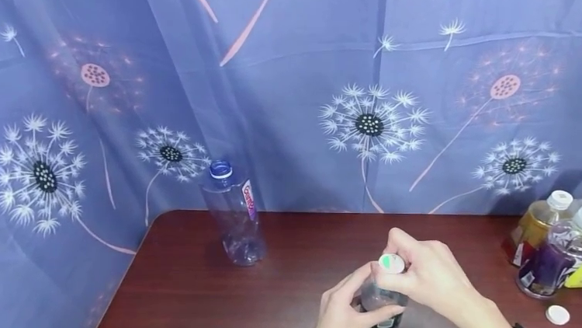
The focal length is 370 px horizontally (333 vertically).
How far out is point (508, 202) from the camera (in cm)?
68.5

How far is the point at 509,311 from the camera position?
0.581 m

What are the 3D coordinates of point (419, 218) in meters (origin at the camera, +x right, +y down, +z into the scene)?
(0.279, 0.132, 0.771)

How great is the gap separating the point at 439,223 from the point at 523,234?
0.593 ft

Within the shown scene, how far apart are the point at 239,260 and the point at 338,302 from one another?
0.309 metres

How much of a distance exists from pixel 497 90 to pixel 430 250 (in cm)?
29.5

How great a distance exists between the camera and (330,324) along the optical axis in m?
0.439

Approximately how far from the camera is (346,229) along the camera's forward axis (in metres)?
0.782

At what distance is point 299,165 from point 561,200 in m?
0.435

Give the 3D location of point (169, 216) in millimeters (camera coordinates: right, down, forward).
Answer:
(-262, 129, 831)

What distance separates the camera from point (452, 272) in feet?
1.284

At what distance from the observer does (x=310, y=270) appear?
0.692m

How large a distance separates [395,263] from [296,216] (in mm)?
405

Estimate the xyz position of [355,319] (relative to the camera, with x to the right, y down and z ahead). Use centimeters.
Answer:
(7.9, 21.5, 43.9)

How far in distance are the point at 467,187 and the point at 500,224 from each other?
15.0 centimetres

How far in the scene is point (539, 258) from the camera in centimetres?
54.5

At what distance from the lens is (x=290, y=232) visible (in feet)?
2.538

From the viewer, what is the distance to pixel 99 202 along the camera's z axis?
663 mm
